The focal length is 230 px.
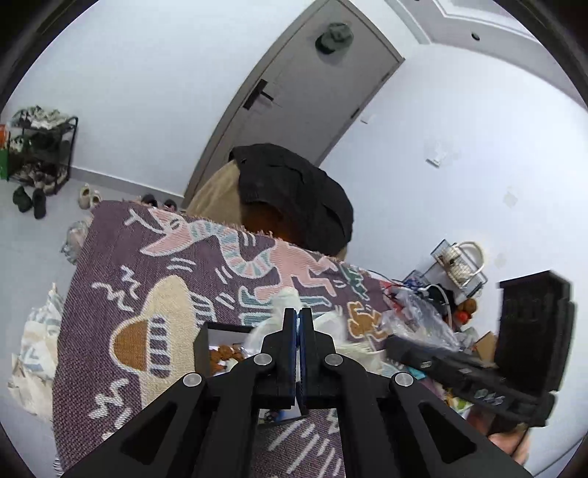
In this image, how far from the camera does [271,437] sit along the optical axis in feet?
0.669

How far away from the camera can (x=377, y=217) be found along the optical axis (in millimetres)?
1272

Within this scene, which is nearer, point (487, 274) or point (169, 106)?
point (487, 274)

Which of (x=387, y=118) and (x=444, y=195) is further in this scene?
(x=387, y=118)

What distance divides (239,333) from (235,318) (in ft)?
0.217

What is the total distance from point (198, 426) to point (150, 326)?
8.82 inches

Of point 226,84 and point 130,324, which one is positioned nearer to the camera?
point 130,324

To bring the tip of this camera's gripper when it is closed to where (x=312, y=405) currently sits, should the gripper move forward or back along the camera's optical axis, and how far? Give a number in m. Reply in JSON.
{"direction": "back", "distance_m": 0.063}

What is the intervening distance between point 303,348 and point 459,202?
1.168 m

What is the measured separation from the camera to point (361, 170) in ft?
4.679

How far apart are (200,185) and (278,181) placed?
3.890ft

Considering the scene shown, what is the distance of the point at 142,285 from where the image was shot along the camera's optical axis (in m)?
0.250

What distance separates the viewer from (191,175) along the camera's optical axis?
147.0 cm

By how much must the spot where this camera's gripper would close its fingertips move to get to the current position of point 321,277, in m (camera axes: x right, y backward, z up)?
(0.062, -0.419, -0.018)

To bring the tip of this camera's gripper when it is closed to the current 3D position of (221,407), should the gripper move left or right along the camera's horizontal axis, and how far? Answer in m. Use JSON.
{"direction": "left", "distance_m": 0.022}

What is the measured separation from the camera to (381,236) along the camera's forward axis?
122.8 cm

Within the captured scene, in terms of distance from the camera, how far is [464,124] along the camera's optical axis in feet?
2.788

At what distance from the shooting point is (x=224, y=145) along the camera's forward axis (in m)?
1.385

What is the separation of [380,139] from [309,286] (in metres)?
1.324

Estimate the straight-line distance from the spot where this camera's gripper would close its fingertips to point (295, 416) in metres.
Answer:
0.163

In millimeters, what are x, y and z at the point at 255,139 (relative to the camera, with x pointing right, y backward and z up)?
(-287, -1443, 829)

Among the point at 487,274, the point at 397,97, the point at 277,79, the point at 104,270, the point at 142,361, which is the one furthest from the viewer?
the point at 397,97

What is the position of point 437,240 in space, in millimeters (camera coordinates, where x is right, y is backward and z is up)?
(699, -957, 76)

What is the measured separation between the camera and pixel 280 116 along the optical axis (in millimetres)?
1372

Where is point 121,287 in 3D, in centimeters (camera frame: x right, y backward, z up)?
(-22.2, -22.3, -4.0)

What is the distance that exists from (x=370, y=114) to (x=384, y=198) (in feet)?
2.508

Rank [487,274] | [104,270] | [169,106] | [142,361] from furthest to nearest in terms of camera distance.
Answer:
[169,106] > [487,274] > [104,270] > [142,361]
